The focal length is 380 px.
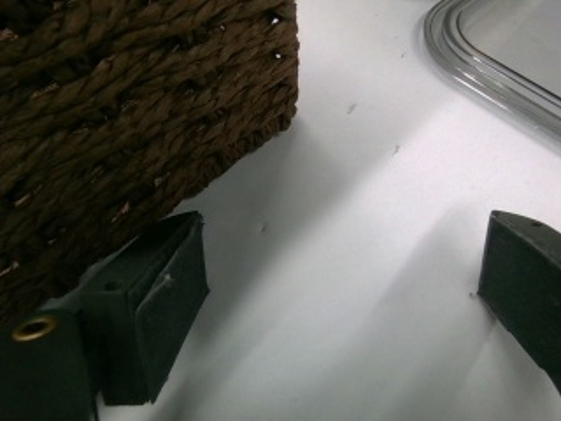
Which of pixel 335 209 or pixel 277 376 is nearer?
pixel 277 376

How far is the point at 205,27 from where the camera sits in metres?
0.08

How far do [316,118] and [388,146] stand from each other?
2.6cm

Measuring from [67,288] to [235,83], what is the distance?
2.56 inches

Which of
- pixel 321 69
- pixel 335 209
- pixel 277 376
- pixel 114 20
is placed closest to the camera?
pixel 114 20

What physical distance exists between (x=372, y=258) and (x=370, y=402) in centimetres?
3.6

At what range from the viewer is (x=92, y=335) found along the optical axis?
6.0cm

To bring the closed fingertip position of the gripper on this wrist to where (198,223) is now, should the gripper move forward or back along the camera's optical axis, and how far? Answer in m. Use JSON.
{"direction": "back", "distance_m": 0.028}

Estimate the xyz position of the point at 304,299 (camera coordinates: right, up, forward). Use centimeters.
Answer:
(0.6, -2.3, 9.9)

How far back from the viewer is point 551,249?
66mm

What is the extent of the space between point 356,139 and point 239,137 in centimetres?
3.9

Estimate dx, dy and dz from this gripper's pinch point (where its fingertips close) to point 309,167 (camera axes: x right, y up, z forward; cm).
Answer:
(-0.9, 2.0, 0.8)

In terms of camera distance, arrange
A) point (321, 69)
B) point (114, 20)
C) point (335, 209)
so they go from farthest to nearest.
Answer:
point (321, 69)
point (335, 209)
point (114, 20)

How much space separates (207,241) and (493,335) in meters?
0.08

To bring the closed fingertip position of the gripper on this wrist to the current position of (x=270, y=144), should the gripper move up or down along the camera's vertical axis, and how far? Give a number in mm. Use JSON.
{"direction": "up", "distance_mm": 28}

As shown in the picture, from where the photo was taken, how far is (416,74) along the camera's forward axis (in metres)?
0.14

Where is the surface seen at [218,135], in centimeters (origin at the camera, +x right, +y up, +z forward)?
(-1.6, 2.0, 10.3)

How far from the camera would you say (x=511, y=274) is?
75 mm

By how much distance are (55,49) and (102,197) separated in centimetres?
3.5

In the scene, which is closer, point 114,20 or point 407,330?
point 114,20

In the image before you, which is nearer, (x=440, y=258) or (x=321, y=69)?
(x=440, y=258)

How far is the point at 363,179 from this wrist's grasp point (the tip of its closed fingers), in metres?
0.02

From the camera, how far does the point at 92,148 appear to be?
81 mm

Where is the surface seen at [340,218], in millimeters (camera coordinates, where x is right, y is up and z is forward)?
(18, -2, 110)

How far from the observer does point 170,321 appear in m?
0.07

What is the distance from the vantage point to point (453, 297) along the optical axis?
0.319 ft

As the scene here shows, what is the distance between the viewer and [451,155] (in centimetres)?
11.9
